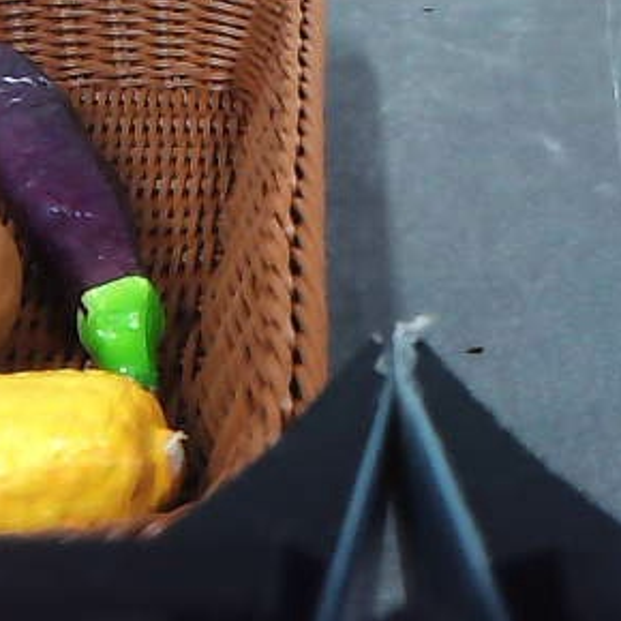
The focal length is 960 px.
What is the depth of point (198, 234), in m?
0.328
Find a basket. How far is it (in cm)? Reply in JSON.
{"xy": [183, 46], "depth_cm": 39.3}
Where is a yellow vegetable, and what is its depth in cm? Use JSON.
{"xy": [20, 452], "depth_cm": 19.9}
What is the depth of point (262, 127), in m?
0.310
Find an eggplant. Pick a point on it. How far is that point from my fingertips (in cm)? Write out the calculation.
Where the fingertips would meet: pixel (405, 358), depth ≈ 13.4 cm
Eggplant: pixel (11, 123), depth ≈ 29.8 cm
Ahead = object depth - fingertip depth = 29.8 - 13.4 = 16.4 cm
Right of the fingertips ≈ -12.2 cm
Down from the fingertips ≈ -4.1 cm
Distance = √(ahead² + right² + down²) = √(16.4² + (-12.2)² + (-4.1)²) = 20.8 cm
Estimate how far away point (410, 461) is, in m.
0.111
